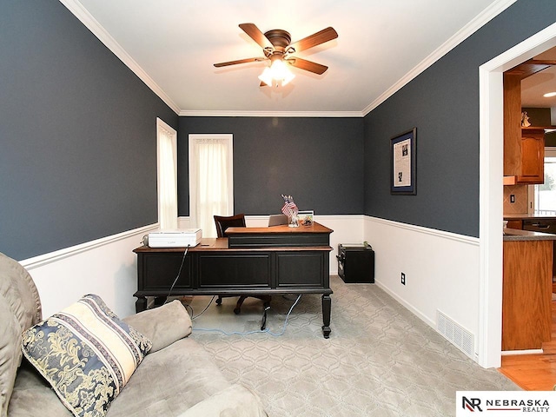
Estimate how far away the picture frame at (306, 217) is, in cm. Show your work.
Opposite edges: (297, 218), (313, 218)
Real size ≈ 17.0 cm
Apparent size = 313 − 297 = 16 px
Focal length ≈ 300 px
Distance from the camera = focal length × real size ÷ apparent size = 300 × 17.0 ÷ 16 = 318.8 cm
